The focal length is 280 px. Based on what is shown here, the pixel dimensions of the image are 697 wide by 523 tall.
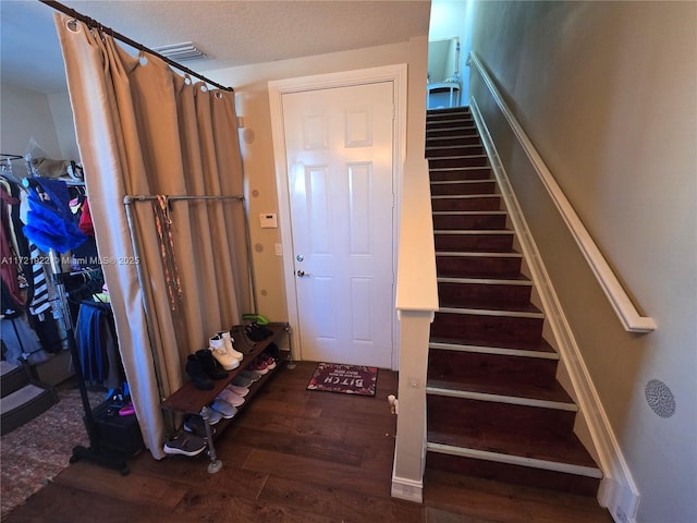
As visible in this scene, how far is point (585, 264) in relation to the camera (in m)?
1.46

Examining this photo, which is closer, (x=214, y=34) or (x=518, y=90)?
(x=214, y=34)

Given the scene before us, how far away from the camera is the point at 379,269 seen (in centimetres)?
224

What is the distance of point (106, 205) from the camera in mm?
1370

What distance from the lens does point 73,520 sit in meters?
1.29

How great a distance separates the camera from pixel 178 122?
1702mm

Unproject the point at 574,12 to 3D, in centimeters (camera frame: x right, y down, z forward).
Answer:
(129, -142, 161)

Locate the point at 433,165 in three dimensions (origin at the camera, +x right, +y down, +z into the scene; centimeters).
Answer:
(90, -102, 296)

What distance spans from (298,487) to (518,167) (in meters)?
2.63

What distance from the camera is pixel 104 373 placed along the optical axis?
1.70m

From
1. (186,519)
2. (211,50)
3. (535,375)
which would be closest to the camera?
(186,519)

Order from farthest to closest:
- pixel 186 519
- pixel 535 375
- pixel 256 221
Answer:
pixel 256 221
pixel 535 375
pixel 186 519

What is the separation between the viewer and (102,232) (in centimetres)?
138

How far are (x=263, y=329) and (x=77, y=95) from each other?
1.69 metres

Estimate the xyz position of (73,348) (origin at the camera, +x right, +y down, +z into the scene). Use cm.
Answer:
(-142, 45, 145)

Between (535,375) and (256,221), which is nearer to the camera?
(535,375)

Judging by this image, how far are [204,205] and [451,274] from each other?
180 cm

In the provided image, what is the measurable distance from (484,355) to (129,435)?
6.76 feet

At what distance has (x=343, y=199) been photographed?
7.18 ft

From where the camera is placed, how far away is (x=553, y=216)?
5.78 ft

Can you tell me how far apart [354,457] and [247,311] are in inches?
56.8

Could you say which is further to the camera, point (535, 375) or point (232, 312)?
point (232, 312)

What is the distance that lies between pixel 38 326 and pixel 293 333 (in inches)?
73.5
